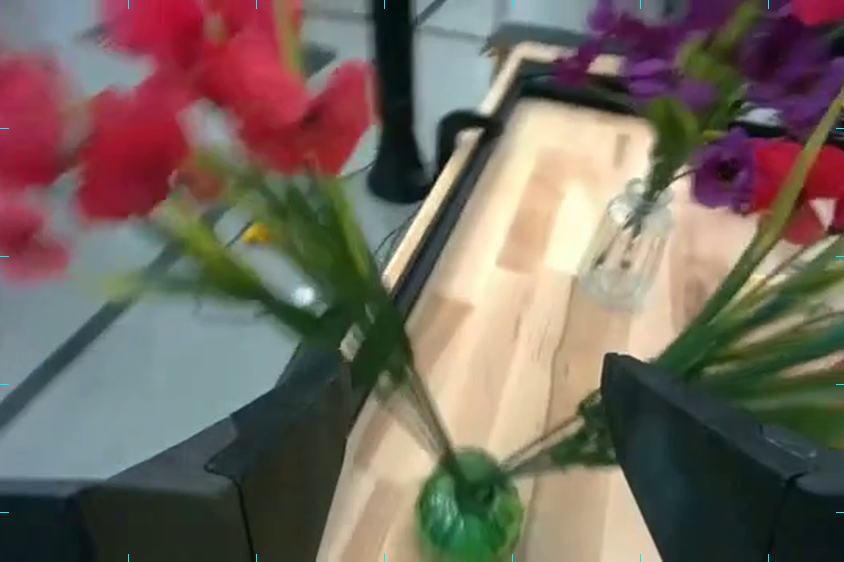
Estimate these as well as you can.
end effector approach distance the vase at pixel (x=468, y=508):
12.5 cm
